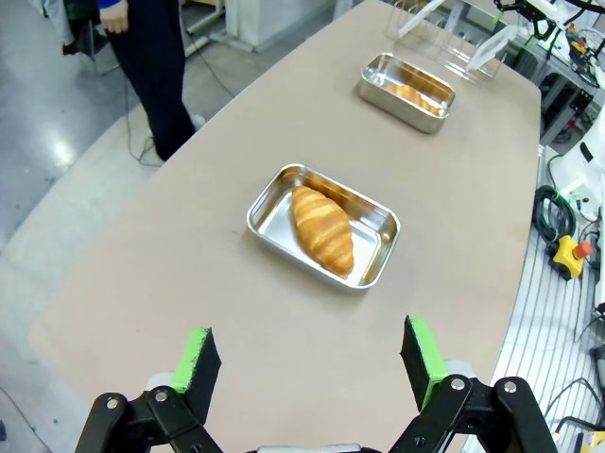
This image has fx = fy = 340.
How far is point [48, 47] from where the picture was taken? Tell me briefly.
Maybe 202.7cm.
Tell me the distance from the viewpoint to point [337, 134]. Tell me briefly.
58.4cm, roughly.
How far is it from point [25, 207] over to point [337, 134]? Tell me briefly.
Looks like 175.2cm.
